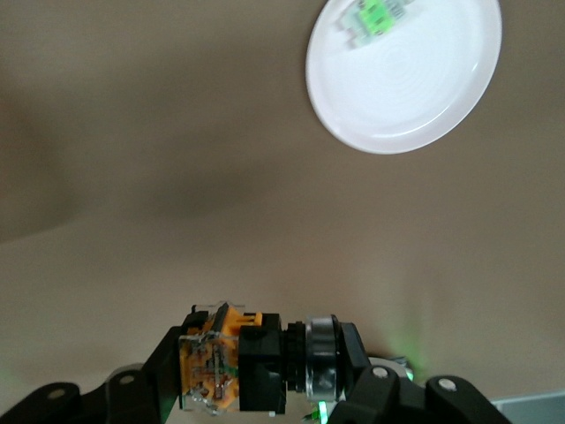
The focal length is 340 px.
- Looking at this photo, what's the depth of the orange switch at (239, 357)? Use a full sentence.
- The camera's distance to the orange switch at (239, 357) comes out to 0.130 meters.
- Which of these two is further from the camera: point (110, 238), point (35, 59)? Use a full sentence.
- Comparing point (110, 238) with point (35, 59), the object at greater depth is point (110, 238).
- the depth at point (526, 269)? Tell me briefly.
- Point (526, 269) sits 0.499 meters from the camera.
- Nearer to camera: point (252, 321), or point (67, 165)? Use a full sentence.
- Checking point (252, 321) against point (67, 165), the one with less depth is point (252, 321).
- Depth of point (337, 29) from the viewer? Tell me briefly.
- Looking through the camera, point (337, 29) is about 0.324 meters away.
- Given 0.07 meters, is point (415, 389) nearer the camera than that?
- no
